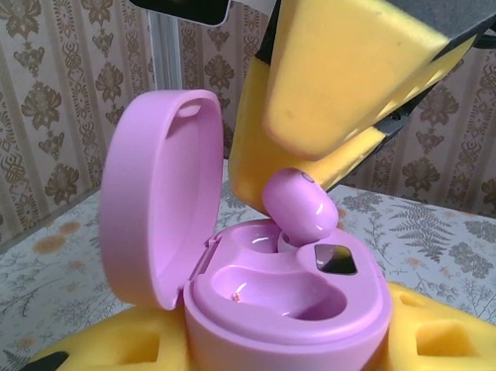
Approaching the seated earbud at x=296, y=201 to sweep it over to the lid: come at it from the left or right, in camera terms?
=> right
If the photo were cut along a vertical line running between the lid and the seated earbud at x=296, y=201, which piece would hold the seated earbud at x=296, y=201, the left or right one?
=> right
